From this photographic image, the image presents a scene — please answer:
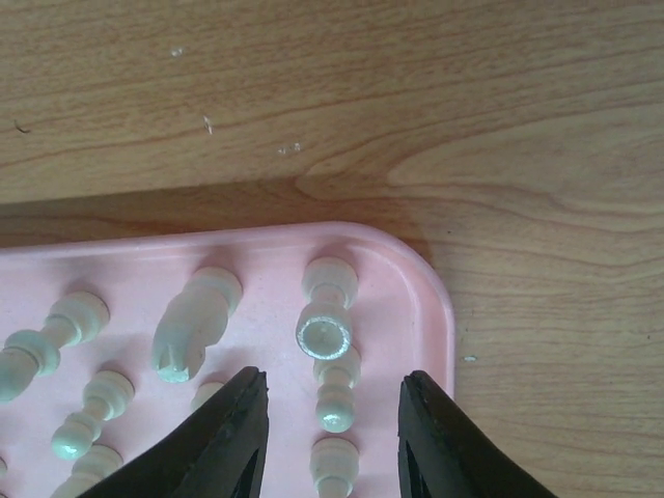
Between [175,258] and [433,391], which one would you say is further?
[175,258]

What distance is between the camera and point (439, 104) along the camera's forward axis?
4.20 inches

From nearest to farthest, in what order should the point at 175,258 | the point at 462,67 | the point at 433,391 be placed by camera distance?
the point at 433,391 < the point at 462,67 < the point at 175,258

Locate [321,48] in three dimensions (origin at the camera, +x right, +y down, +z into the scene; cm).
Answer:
(-0.3, -5.1, 10.3)

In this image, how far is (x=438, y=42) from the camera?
101mm

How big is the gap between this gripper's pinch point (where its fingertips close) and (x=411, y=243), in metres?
0.049

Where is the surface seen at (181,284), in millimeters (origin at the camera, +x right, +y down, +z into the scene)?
(-48, 11, 128)

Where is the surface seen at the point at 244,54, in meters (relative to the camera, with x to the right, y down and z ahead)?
(-0.023, -0.050, 0.105)

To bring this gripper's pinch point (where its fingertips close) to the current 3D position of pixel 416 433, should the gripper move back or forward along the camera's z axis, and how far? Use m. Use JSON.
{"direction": "back", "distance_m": 0.017}

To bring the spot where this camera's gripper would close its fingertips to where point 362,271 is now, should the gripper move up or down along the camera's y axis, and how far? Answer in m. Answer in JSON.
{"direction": "up", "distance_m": 0.027}

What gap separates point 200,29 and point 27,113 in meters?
0.056

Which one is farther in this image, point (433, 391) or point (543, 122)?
point (543, 122)

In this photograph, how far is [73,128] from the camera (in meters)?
0.114

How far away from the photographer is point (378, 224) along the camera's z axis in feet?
0.393

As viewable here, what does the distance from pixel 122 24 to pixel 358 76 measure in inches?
2.44

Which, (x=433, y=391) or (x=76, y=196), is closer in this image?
(x=433, y=391)

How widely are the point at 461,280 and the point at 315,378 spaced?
0.055 m

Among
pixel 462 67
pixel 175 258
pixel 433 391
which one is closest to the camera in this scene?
pixel 433 391

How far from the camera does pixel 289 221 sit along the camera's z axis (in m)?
0.121

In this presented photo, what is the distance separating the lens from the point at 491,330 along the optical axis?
131 millimetres

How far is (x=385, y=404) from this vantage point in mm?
141

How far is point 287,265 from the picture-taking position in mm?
123

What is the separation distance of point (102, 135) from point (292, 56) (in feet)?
0.192

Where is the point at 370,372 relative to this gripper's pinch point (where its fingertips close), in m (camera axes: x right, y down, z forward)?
(0.012, 0.008, 0.041)

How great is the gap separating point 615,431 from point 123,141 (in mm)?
190

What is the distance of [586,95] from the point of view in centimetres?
10.4

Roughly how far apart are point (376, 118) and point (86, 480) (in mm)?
160
